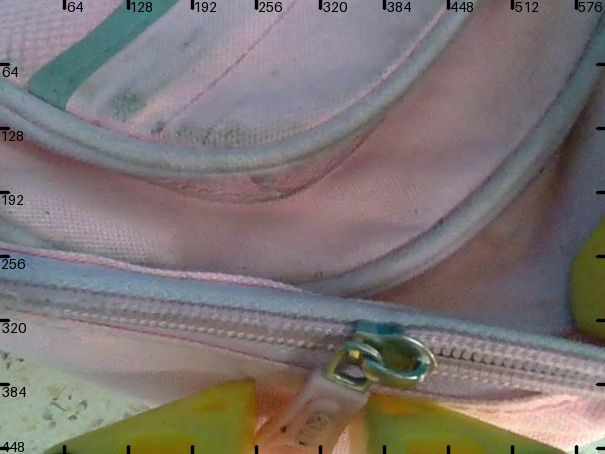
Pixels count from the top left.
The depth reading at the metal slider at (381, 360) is 72mm.
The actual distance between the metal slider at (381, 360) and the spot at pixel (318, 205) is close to 37mm.
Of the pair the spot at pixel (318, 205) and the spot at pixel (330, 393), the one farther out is the spot at pixel (318, 205).
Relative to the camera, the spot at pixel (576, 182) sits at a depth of 101mm.
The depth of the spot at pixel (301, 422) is 81mm.
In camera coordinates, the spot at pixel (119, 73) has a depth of 92mm.
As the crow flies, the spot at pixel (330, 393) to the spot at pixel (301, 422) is 10mm.
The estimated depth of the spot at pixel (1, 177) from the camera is 91mm.
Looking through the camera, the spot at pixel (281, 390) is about 84mm away.
